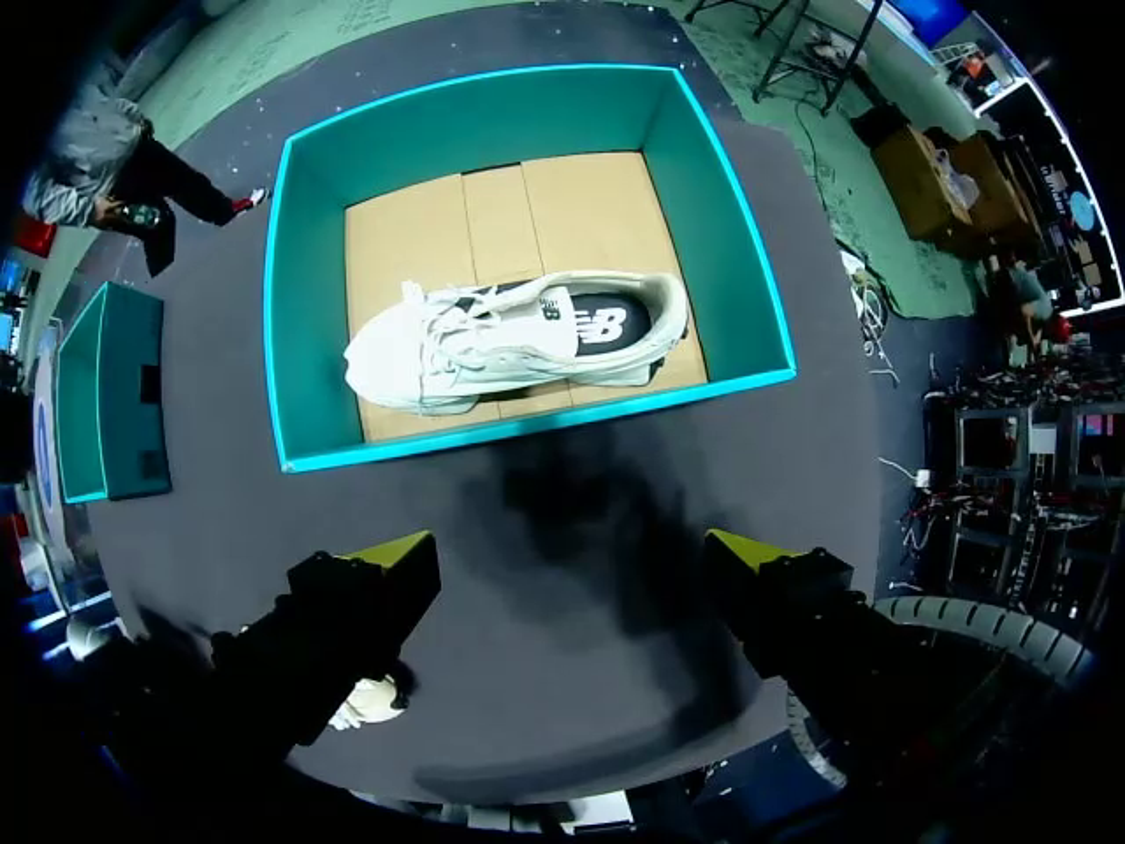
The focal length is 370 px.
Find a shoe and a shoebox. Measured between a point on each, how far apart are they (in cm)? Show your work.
Shoe: at (443, 350), depth ≈ 25.1 cm
Shoebox: at (521, 174), depth ≈ 35.1 cm
Difference in the image plane ≈ 21.7 cm
Depth difference = 35.1 - 25.1 = 10.0 cm
Straight-line distance = √(difference in the image plane² + depth difference²) = √(21.7² + 10.0²) = 23.9 cm
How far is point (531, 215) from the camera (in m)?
0.35
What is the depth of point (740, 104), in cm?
125.9
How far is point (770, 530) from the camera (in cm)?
37.5
